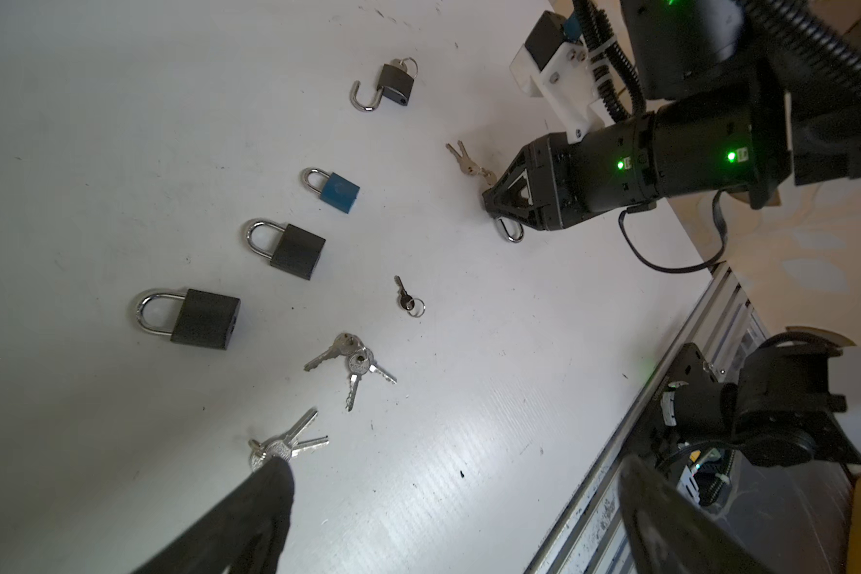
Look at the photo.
Calculate the end-effector-frame translation, excluding approach, that aligns the gripper with the blue padlock at (x=337, y=192). I need it in cm. Answer: 9.4cm to the left, then 3.6cm up
For the open padlock at (x=393, y=83), what's the left/right correction for the gripper, in cm? Answer: 5.8cm to the left
Would the single small key at (x=405, y=297) remain out ahead of the end effector after it moves 8.8cm forward? Answer: Yes
Check: the single small key at (x=405, y=297) lies to the left of the end effector? Answer: Yes
How far into the scene is the open padlock at (x=393, y=83), counting from the camera, in cm? Answer: 31.7cm
